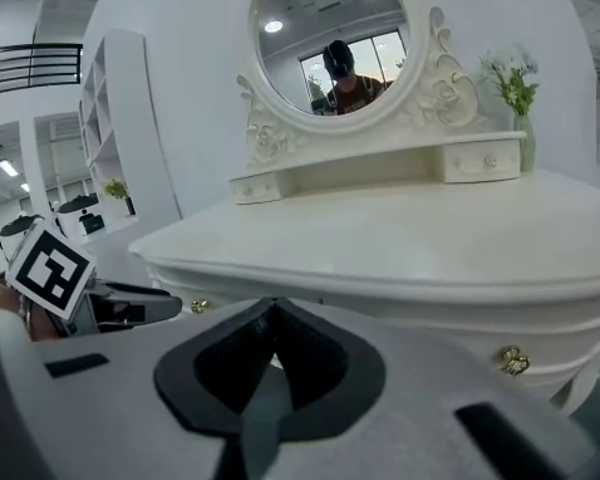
Comparing the surface at (370, 244) and the surface at (212, 313), the more distant object is the surface at (370, 244).
In this image, the depth of the surface at (262, 241) is roughly 10.5 inches.
The distance between the lens and the surface at (109, 278) is 25.2 inches.
Looking through the camera, the surface at (240, 186) is about 20.1 inches away.
Seen from the camera, the surface at (391, 169) lies at a depth of 17.1 inches.
